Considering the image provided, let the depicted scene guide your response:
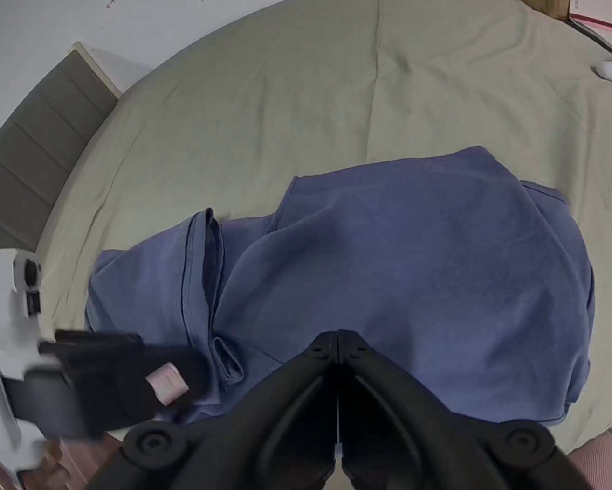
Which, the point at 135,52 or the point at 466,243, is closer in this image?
the point at 466,243

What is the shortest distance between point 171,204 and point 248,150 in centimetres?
11.6

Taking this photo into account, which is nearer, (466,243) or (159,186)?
(466,243)

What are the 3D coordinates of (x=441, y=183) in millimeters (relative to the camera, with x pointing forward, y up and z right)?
(157, 40, 90)

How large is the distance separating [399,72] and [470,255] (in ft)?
0.785

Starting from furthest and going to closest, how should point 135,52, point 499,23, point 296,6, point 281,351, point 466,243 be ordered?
point 135,52 > point 296,6 > point 499,23 > point 281,351 > point 466,243

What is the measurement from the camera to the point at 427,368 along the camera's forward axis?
5.04 inches

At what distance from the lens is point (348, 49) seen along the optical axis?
31.7 cm

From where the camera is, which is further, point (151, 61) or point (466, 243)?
point (151, 61)

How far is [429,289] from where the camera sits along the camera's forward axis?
0.462ft

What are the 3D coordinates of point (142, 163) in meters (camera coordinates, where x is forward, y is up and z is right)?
(0.389, 0.132, -0.285)

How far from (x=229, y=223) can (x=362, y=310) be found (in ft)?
0.462

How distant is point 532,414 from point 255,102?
425 millimetres

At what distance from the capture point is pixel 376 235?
6.42 inches

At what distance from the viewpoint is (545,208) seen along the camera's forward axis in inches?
4.93

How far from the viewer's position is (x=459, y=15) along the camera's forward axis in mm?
285

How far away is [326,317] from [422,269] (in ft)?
0.210

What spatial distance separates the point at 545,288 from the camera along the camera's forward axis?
10.9 cm

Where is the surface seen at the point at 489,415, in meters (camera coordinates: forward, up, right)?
(0.104, -0.098, 0.097)

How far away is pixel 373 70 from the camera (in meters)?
0.270

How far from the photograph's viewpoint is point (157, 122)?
0.454 m

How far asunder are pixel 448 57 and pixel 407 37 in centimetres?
9.1

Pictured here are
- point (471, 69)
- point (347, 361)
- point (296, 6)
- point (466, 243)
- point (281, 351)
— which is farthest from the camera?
point (296, 6)
